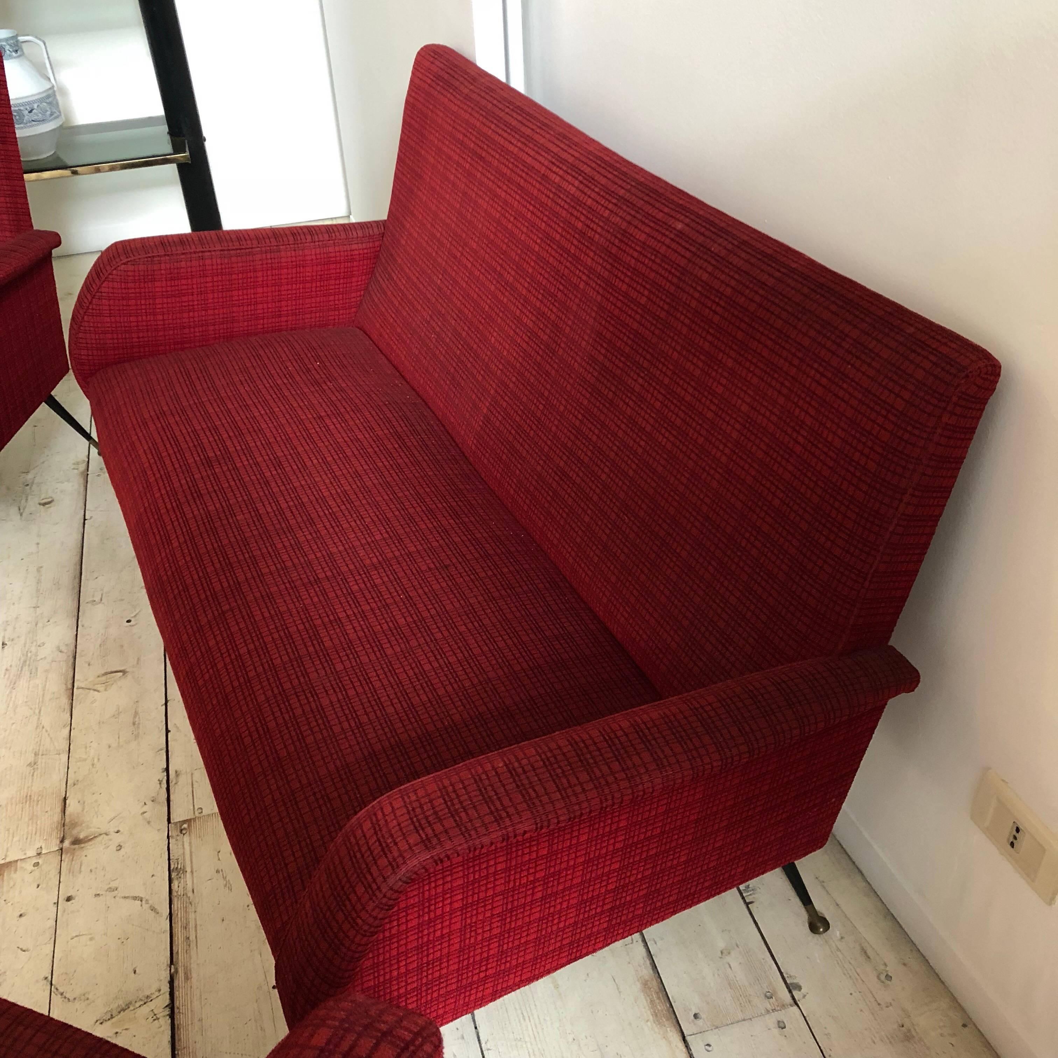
Quick one: depth of the surface at [1007, 713] in metres? Round it.
Answer:
2.0 m.
Guess how far the sofa right armrest at pixel [218, 289] is from the lens. Answer in metres. Round it.
Answer:
2.9 m.
Can you tell if the sofa seat cushion is more than 5 m away from the camera? (yes/no)
Answer:
No.
How far does the camera sit from the surface at [282, 331] in metres? Round it.
Answer:
3.0 m.
Tell me the distance between the camera and the sofa backrest at pixel [663, 389]. Answer in metres. Round it.
Answer:
2.1 m.
Give the depth of the sofa armrest at pixel [561, 795] relative to the camera. Answer in metres. Round it.
Answer:
1.7 m.
